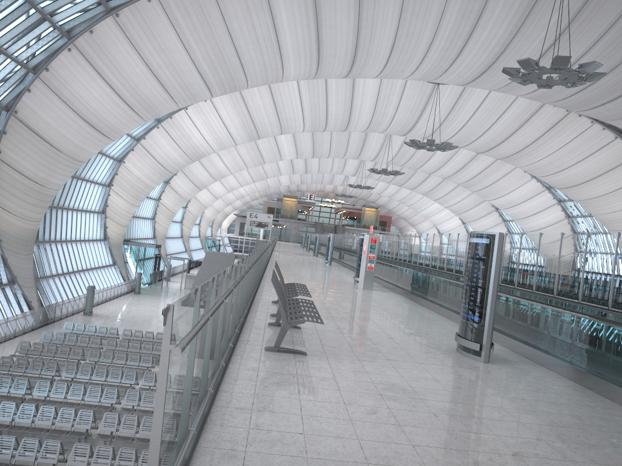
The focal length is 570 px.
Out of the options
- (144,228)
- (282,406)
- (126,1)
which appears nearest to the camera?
(282,406)

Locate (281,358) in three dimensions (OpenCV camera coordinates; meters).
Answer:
(-0.35, 1.50, 6.85)

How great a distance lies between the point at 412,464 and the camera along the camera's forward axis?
13.0 ft

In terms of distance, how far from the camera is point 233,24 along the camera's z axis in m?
27.0

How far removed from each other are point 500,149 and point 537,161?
3413mm

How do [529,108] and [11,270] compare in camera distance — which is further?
[529,108]

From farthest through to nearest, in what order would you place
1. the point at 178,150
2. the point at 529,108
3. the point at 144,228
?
the point at 144,228 > the point at 178,150 > the point at 529,108

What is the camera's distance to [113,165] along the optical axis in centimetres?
4465

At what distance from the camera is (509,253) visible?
1421 cm

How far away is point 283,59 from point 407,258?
12.8 metres

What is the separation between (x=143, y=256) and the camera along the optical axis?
2096 inches

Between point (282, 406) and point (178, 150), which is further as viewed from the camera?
point (178, 150)

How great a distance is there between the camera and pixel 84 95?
2790cm

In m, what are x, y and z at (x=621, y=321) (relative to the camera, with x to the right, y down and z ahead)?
(4.85, 1.39, 8.93)

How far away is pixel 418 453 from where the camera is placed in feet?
13.7

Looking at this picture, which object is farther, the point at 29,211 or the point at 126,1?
the point at 29,211

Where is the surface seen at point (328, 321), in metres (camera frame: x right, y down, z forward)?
(0.32, 1.62, 10.43)

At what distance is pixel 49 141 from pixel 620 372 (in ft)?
93.7

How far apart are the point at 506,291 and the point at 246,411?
10.2 metres

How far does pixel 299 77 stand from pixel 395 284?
18.1m

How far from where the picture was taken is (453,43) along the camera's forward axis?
29.4 metres

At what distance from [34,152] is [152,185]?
20.9 m

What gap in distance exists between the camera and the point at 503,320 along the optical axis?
408 inches
